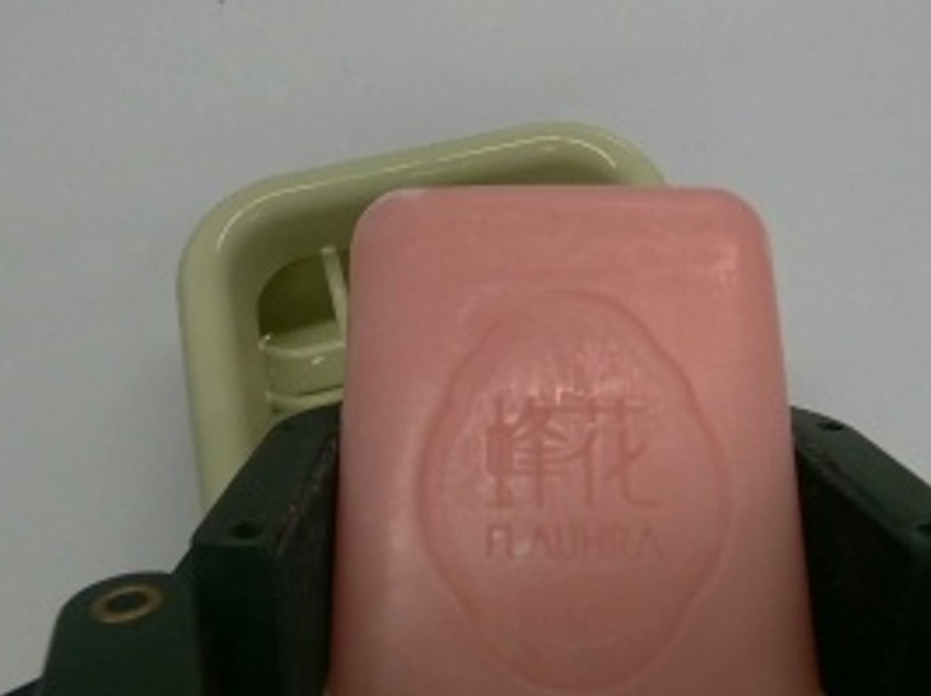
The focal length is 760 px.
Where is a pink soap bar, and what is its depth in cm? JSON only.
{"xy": [572, 676], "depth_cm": 7.5}
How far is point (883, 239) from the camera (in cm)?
16.5
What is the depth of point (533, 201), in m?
0.09
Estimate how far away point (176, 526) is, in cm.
14.0
